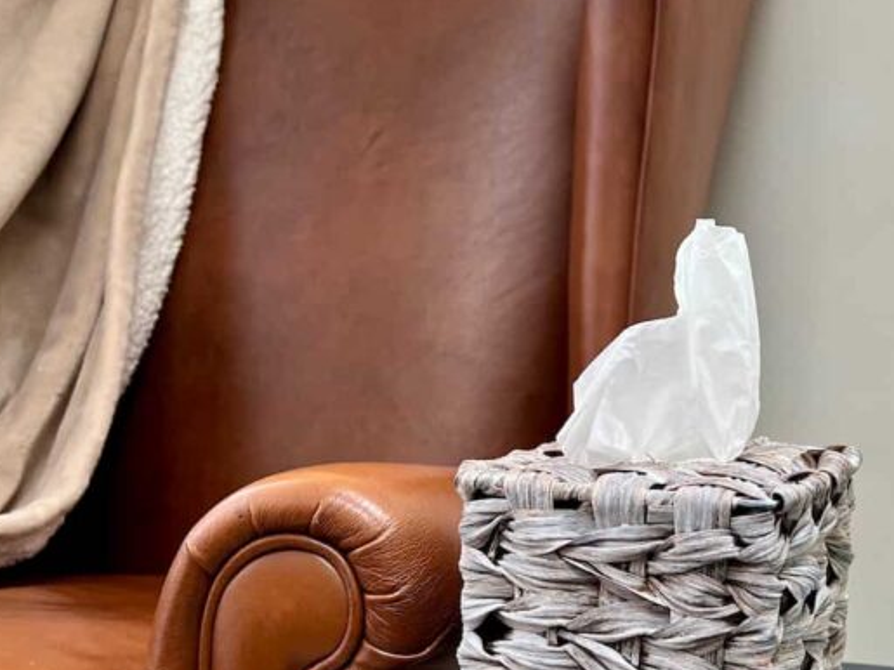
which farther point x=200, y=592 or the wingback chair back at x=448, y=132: The wingback chair back at x=448, y=132
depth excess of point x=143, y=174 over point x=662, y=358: 435 mm
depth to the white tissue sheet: 725 mm
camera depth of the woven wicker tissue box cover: 674 mm
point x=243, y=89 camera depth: 1181 mm
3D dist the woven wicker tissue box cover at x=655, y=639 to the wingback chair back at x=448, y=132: 528 mm
